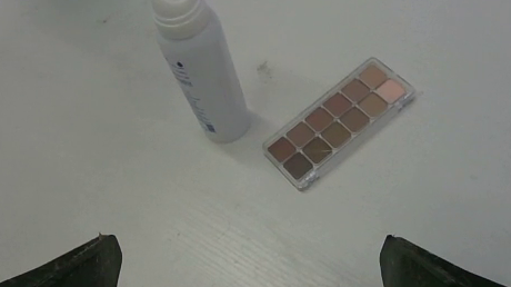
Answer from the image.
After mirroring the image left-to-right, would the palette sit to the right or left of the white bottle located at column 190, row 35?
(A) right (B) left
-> (B) left
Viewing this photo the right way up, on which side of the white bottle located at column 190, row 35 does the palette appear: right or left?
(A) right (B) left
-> (A) right
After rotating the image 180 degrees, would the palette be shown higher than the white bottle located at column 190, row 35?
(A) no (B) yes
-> (B) yes
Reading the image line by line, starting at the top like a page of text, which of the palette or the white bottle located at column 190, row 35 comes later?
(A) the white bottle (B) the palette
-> (B) the palette
